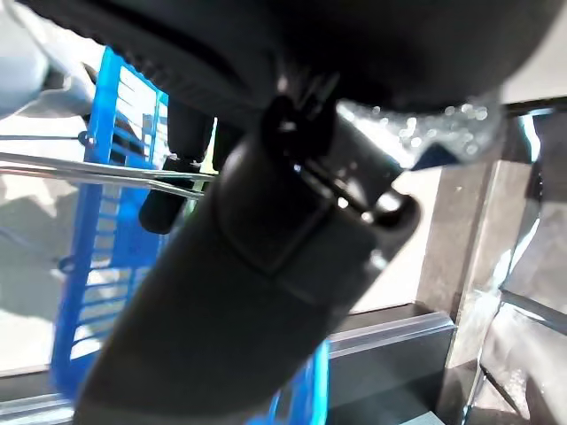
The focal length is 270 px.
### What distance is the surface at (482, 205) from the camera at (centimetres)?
66.5 cm

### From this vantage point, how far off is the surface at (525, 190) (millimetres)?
700 mm

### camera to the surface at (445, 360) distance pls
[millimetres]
748 mm

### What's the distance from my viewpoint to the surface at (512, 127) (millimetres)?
621 mm

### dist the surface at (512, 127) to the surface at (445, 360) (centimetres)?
63.5 cm

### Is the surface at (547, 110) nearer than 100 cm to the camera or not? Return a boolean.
True

